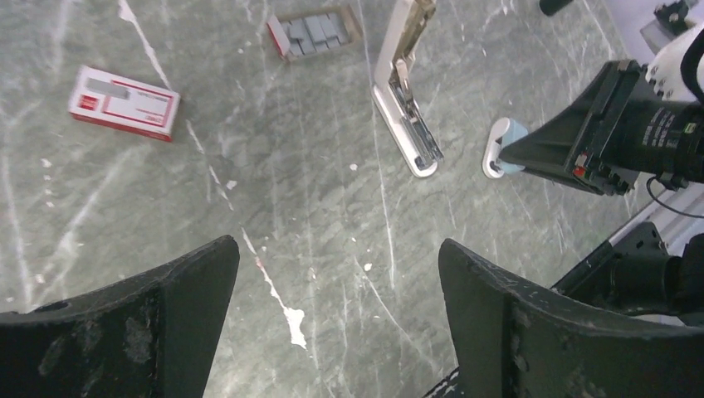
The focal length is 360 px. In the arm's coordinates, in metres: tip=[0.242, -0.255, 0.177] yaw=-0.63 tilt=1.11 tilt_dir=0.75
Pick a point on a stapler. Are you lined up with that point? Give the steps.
Stapler: at (417, 138)
Spot straight below the gripper: (271, 256)
Gap right in the image ≈ 0.126 m
Gap up in the image ≈ 0.113 m
Image right, in the arm's axes = (cos(yaw), sin(yaw)) = (cos(-0.63), sin(-0.63)) = (0.808, -0.589)
Image up, in the arm's axes = (-sin(yaw), cos(yaw)) = (0.589, 0.808)
Move = gap right × image right + gap up × image up = 0.126 × (0.808, -0.589) + 0.113 × (0.589, 0.808) = (0.168, 0.017) m
Target = tip + move = (0.242, -0.255) + (0.168, 0.017) = (0.410, -0.238) m
Distance to move = √(0.168² + 0.017²) = 0.169 m
Lined up (within 0.02 m)? 0.169 ≥ 0.02, so no
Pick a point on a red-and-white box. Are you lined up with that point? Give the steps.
Red-and-white box: at (115, 103)
Spot straight below the gripper: (271, 256)
Gap right in the image ≈ -0.124 m
Gap up in the image ≈ 0.109 m
Image right, in the arm's axes = (cos(yaw), sin(yaw)) = (cos(-0.63), sin(-0.63)) = (0.808, -0.589)
Image up, in the arm's axes = (-sin(yaw), cos(yaw)) = (0.589, 0.808)
Move = gap right × image right + gap up × image up = -0.124 × (0.808, -0.589) + 0.109 × (0.589, 0.808) = (-0.036, 0.161) m
Target = tip + move = (0.242, -0.255) + (-0.036, 0.161) = (0.206, -0.094) m
Distance to move = √((-0.036)² + 0.161²) = 0.165 m
Lined up (within 0.02 m)? 0.165 ≥ 0.02, so no
